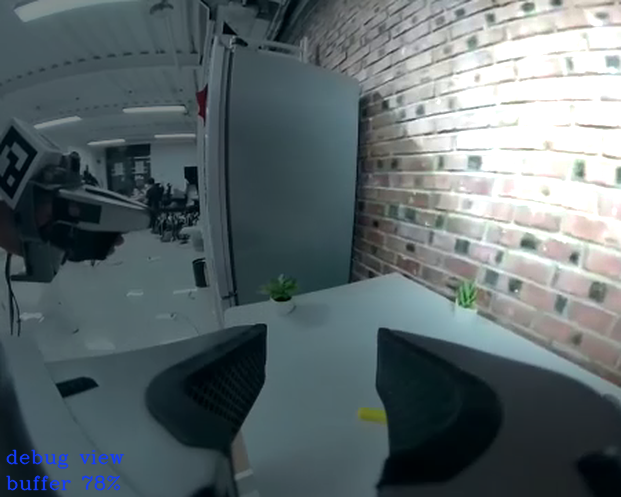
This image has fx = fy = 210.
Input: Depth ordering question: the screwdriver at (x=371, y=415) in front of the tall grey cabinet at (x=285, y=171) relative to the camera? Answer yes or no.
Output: Yes
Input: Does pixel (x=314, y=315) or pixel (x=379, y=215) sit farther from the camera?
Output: Pixel (x=379, y=215)
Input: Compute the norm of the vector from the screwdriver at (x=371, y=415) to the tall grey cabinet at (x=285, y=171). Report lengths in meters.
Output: 0.656 metres
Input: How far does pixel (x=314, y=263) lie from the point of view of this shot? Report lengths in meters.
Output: 0.810 metres
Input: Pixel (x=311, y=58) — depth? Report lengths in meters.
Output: 1.000 metres
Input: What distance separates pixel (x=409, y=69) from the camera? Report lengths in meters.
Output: 0.515 metres
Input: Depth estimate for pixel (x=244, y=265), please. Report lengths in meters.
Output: 0.680 metres
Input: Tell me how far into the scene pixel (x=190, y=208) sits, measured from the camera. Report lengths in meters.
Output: 3.943 metres
